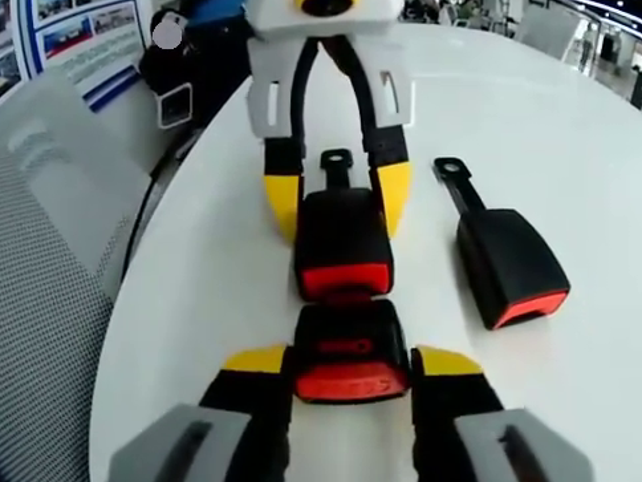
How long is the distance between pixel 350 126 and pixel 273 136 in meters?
0.162

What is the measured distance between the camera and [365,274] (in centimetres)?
13.5

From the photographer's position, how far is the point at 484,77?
0.402 meters

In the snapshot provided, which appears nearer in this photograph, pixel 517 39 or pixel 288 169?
pixel 288 169

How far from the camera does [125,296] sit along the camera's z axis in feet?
0.569

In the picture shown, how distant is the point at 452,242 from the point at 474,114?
0.228 metres

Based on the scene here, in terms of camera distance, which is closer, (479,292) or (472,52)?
(479,292)

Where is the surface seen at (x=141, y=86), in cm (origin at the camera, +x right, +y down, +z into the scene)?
(-124.2, -99.9, 138.4)

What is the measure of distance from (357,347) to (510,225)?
11.6 cm

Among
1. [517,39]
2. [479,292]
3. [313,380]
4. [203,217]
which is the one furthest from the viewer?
[517,39]

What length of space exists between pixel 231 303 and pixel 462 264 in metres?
0.145

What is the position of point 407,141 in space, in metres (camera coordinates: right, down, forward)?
(0.086, -0.099, 0.257)

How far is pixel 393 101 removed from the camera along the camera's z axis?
145 millimetres

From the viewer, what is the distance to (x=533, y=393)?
0.099 meters

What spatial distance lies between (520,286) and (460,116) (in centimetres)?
26.3

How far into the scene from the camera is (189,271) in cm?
18.3

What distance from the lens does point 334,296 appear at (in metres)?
0.140

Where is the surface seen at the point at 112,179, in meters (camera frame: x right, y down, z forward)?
(-0.198, -0.053, 0.204)

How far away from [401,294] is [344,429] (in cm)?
8.2

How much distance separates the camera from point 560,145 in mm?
238

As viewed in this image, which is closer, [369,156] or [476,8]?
[369,156]

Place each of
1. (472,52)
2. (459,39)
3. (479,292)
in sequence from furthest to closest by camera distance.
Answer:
(459,39) → (472,52) → (479,292)

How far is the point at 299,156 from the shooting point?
6.22 inches
